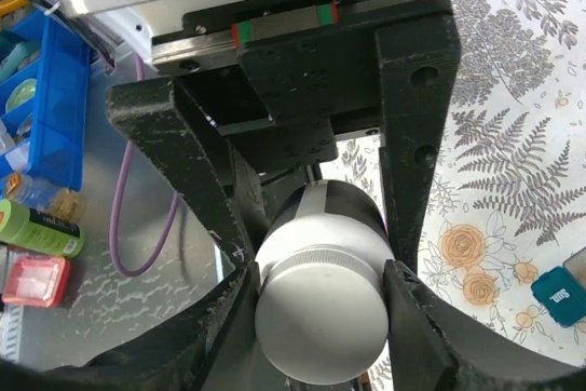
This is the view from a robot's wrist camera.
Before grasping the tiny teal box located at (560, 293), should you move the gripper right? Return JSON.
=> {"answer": true}
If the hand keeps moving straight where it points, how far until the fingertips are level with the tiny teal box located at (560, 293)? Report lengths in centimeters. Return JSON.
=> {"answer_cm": 9.3}
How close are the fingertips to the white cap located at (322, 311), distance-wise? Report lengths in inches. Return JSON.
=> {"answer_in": 0.8}
